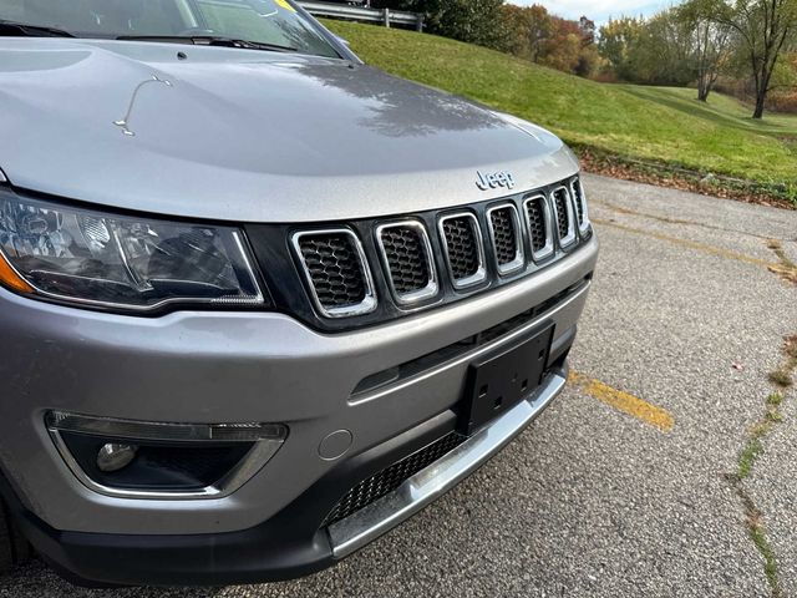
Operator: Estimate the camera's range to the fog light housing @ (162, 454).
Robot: 1.26 meters.
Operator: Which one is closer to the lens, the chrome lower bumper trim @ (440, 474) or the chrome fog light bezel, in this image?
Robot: The chrome fog light bezel.
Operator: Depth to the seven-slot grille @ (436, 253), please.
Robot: 1.38 meters.
